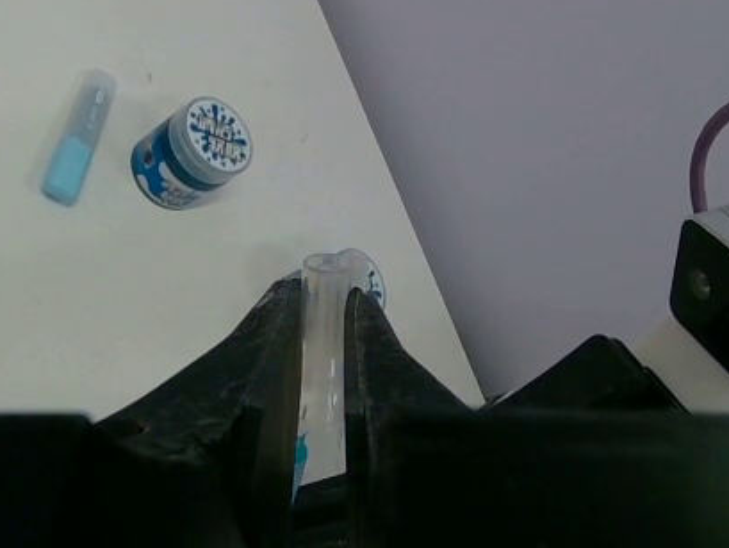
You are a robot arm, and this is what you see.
(1) Need depth of the spot at pixel <619, 306> from the camera. (in metres)
Solution: The spot at pixel <619, 306> sits about 0.729 m away.
(2) Need depth of the spot at pixel <43, 115> from the camera. (in metres)
Solution: The spot at pixel <43, 115> sits about 0.481 m away.
(3) Need depth of the spot at pixel <565, 52> from the camera. (in metres)
Solution: The spot at pixel <565, 52> sits about 0.697 m away.
(4) Need depth of the spot at pixel <116, 402> from the camera. (in metres)
Solution: The spot at pixel <116, 402> sits about 0.460 m away.
(5) Need depth of the spot at pixel <437, 286> from the camera. (in metres)
Solution: The spot at pixel <437, 286> sits about 0.796 m away.
(6) Need depth of the spot at pixel <466, 20> from the camera. (in metres)
Solution: The spot at pixel <466, 20> sits about 0.747 m away.
